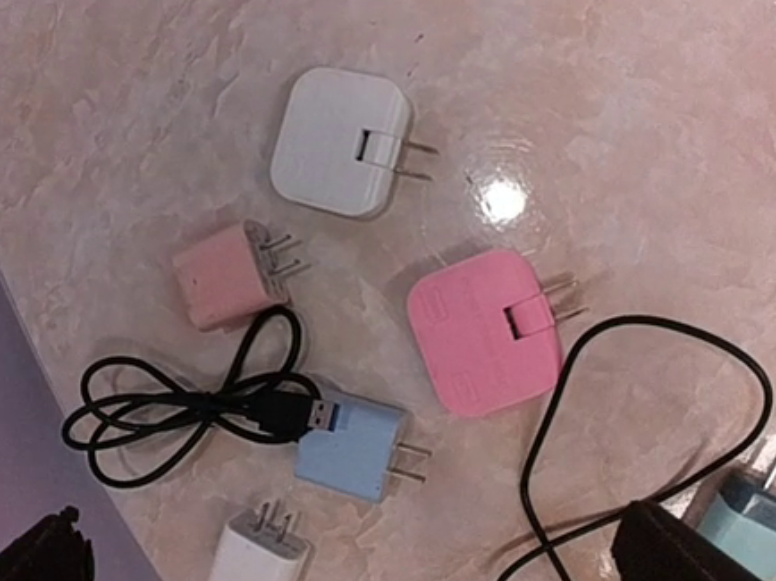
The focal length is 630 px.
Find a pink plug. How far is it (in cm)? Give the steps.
Pixel: (485, 322)
Opposite edges: (475, 256), (529, 398)
Apparent size = sqrt((529 - 475)**2 + (398 - 256)**2) = 152 px
Real size ~ 6.4 cm
Depth = focal length * real size / apparent size = 630 * 6.4 / 152 = 26.5 cm
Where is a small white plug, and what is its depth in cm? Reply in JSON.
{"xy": [258, 564], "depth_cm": 27.8}
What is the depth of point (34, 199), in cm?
37.1
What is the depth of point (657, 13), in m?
0.25
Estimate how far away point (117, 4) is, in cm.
35.8
